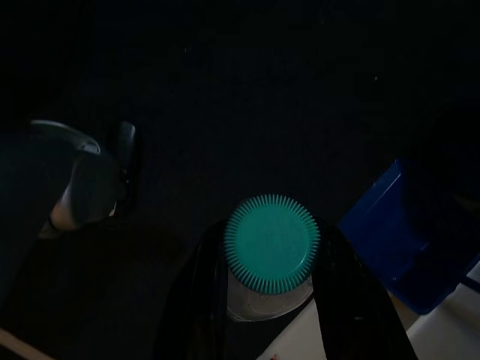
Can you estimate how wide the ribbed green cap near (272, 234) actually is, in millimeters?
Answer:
26 millimeters
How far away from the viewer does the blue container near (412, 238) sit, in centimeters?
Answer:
62.9 centimeters
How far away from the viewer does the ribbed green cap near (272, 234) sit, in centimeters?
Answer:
8.5 centimeters
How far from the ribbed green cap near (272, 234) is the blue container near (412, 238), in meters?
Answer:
0.662 meters
